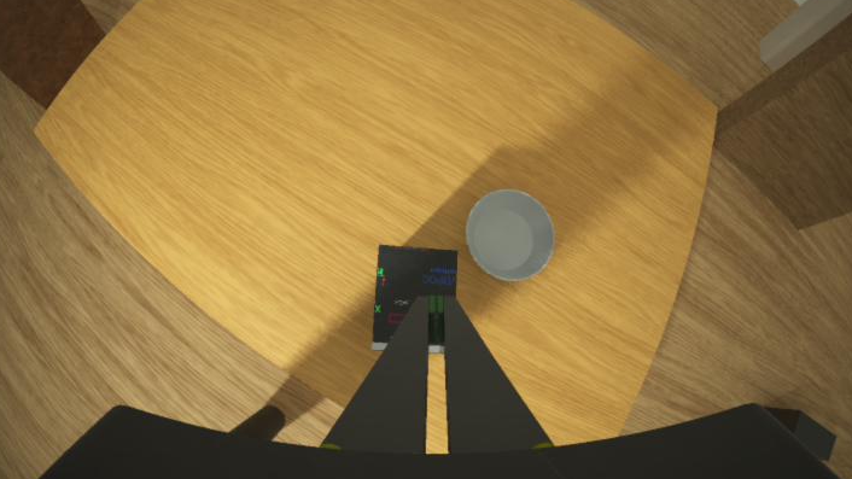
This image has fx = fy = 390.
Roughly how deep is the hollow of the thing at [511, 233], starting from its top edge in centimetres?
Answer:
about 3.9 cm
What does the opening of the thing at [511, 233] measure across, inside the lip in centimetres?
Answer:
about 13.7 cm
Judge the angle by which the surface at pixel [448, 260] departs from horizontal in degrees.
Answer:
about 0 deg
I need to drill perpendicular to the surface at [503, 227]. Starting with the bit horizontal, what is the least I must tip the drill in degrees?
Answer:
about 90 deg
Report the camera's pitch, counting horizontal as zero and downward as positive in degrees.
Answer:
about 77 deg
